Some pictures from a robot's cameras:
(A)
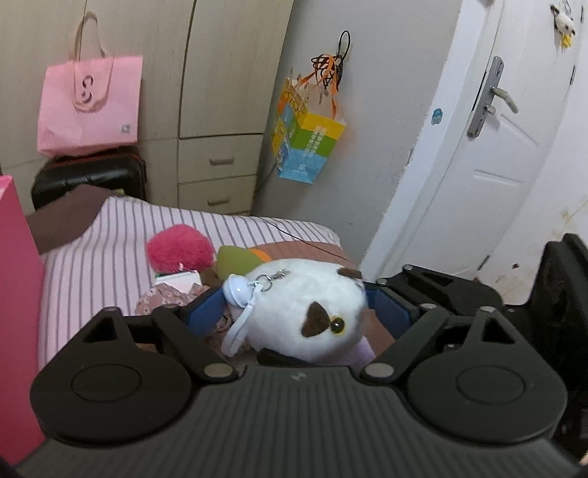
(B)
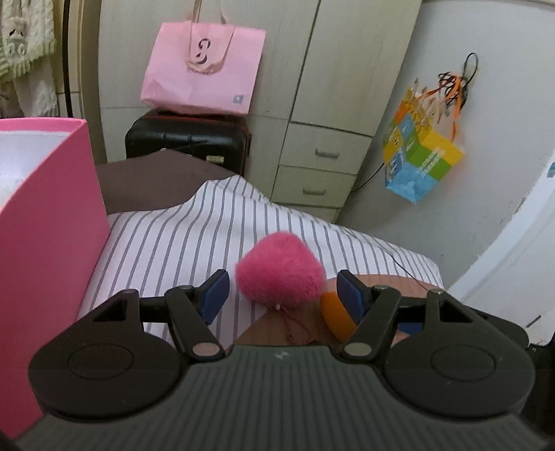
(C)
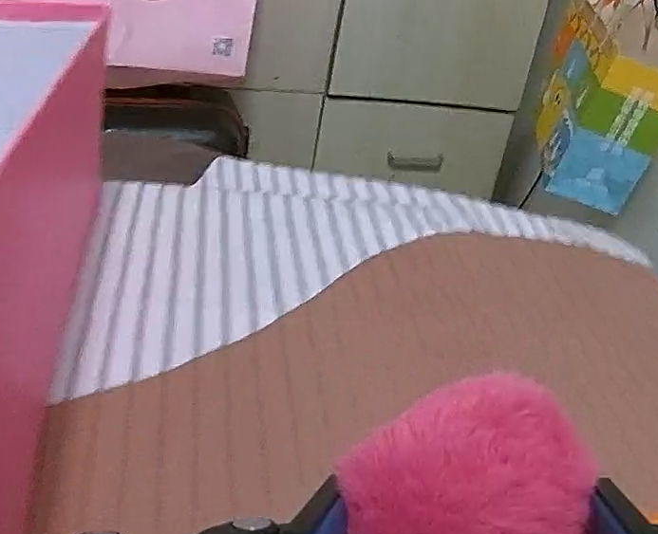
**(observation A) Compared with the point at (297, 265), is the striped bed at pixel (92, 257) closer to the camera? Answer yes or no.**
no

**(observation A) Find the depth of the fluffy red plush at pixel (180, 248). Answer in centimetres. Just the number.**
23.1

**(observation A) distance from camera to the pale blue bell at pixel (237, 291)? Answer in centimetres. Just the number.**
13.8

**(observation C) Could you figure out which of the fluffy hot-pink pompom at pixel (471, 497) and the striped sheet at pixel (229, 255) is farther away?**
striped sheet

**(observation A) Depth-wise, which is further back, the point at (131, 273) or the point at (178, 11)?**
point at (178, 11)

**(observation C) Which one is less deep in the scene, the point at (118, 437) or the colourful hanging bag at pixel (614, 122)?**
point at (118, 437)

